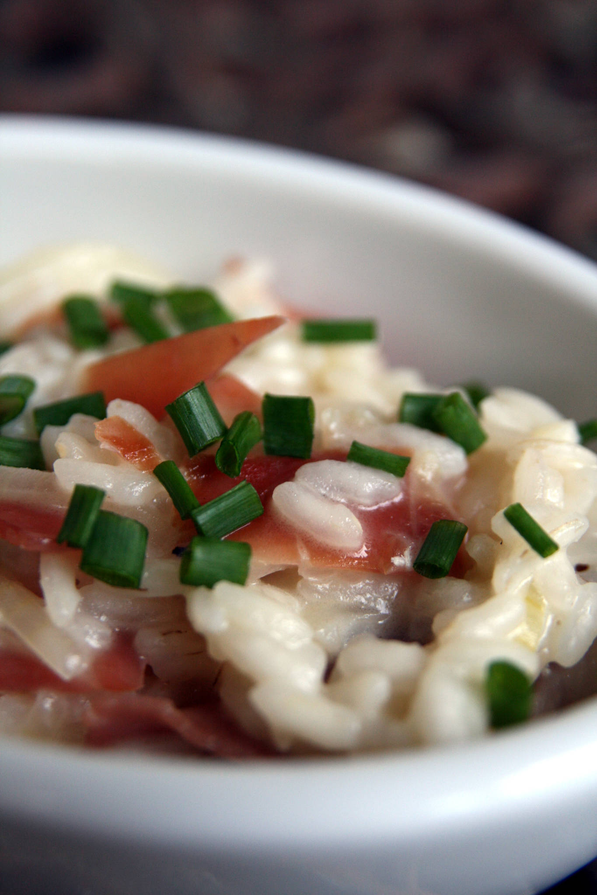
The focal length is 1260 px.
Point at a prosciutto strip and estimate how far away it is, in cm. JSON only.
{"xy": [165, 719], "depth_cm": 9.1}
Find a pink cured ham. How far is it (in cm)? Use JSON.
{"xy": [295, 546], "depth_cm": 9.8}
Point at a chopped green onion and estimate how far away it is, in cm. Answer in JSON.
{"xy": [196, 419], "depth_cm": 10.3}
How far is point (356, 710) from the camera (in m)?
0.087
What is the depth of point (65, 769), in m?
0.079
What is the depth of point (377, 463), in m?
0.104
